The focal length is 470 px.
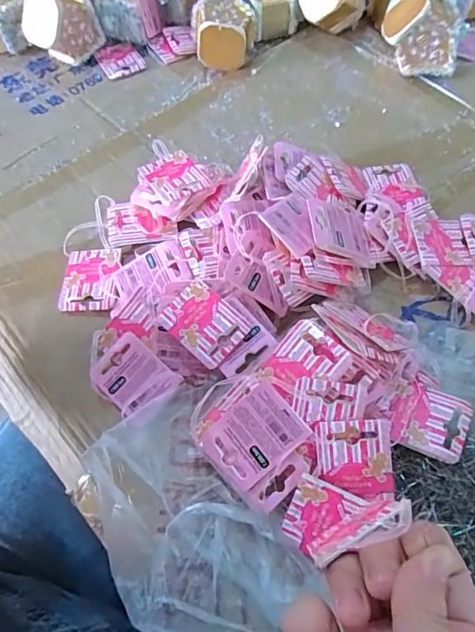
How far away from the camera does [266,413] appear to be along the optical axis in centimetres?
30.0

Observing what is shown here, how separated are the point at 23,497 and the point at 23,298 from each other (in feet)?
0.596

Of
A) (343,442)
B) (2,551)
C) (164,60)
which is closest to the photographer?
(343,442)

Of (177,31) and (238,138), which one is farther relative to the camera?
(177,31)

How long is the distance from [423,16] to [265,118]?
0.592 feet

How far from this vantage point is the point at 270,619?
0.903 feet

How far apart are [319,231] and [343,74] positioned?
0.269 meters

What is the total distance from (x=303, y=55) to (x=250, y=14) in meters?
0.073

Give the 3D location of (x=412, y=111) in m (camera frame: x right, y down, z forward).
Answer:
(0.182, -0.210, 0.488)

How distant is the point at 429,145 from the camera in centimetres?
47.3

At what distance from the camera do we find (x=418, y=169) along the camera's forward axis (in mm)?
462

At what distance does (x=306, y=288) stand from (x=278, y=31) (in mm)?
377

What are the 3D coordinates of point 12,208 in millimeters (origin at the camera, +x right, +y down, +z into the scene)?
(-208, -99, 449)

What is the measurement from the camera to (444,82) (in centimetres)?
52.0

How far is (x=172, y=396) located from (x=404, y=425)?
0.163 metres

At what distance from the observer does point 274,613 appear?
0.277m

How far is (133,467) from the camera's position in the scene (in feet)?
1.034

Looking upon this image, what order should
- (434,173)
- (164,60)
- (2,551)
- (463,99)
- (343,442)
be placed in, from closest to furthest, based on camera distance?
(343,442)
(2,551)
(434,173)
(463,99)
(164,60)

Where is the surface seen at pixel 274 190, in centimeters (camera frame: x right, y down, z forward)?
(3.2, -10.2, 39.2)

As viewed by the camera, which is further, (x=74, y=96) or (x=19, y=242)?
(x=74, y=96)

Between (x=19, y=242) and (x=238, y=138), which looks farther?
(x=238, y=138)

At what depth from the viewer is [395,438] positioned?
313 mm

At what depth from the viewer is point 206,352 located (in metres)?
0.347
